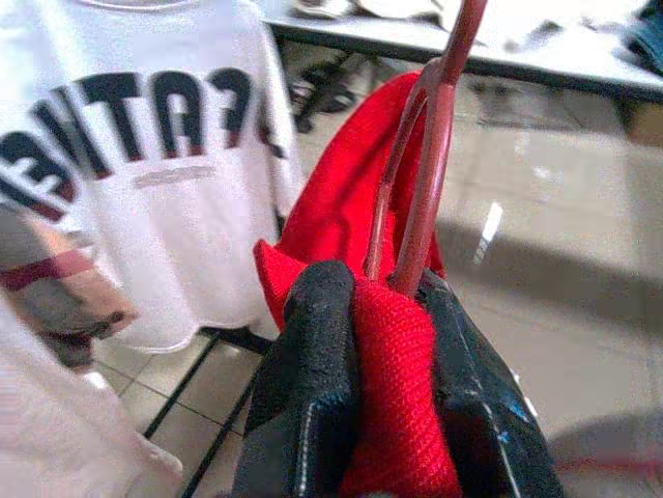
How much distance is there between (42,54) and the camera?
0.43m

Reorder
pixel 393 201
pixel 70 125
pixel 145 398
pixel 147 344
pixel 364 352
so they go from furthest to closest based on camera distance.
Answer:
pixel 145 398
pixel 147 344
pixel 70 125
pixel 393 201
pixel 364 352

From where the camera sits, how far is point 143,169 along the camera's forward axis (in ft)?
1.79

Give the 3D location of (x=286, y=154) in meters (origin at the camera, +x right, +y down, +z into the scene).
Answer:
(-0.071, -0.144, 0.608)

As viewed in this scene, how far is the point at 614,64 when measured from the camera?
0.51 meters

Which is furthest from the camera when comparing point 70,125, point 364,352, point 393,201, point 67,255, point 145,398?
point 145,398

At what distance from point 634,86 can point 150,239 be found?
2.131ft

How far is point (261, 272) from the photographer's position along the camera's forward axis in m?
0.13

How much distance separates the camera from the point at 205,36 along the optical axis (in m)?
0.48

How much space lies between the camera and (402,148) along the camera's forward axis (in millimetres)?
138

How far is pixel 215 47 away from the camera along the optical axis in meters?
0.49

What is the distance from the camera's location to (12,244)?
11.26 inches

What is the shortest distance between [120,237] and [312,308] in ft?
1.93

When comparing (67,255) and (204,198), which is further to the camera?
(204,198)

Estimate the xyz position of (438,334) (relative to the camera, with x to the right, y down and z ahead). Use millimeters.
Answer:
(16, 12, 65)

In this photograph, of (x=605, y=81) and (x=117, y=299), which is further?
(x=605, y=81)

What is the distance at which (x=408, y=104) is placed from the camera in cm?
12.3

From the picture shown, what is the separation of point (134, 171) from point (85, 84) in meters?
0.12

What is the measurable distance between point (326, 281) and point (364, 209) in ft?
0.30

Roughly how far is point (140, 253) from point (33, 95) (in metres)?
0.24

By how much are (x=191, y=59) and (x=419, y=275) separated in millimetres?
507

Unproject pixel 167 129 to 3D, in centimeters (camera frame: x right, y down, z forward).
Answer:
(-21.3, -15.8, 52.9)

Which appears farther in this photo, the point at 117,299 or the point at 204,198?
the point at 204,198
